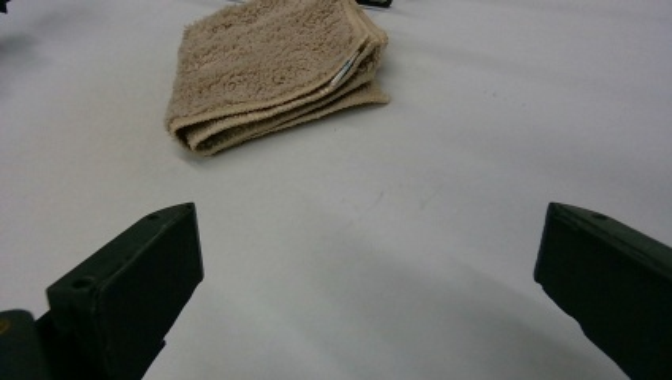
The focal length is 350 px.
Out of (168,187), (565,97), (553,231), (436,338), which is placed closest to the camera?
(553,231)

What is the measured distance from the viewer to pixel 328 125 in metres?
0.188

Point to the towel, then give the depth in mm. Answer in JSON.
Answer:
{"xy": [273, 67], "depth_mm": 200}

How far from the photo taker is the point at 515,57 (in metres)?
0.186

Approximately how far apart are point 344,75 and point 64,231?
173 millimetres

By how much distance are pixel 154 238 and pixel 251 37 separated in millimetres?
194

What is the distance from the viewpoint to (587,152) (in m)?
0.143

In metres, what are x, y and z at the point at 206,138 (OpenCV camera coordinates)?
(-0.071, -0.028, 0.191)

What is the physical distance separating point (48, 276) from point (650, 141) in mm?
281

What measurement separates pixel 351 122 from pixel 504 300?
0.112 metres

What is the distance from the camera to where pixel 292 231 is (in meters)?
0.154

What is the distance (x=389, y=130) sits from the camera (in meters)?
0.176

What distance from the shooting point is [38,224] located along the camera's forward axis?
19.5 cm

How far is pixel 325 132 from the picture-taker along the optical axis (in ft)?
0.609

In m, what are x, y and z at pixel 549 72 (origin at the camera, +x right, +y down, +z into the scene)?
(0.109, -0.060, 0.175)

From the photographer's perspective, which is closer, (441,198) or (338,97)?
(441,198)

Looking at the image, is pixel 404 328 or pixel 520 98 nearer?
pixel 404 328

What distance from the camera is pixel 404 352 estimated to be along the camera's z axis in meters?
0.115
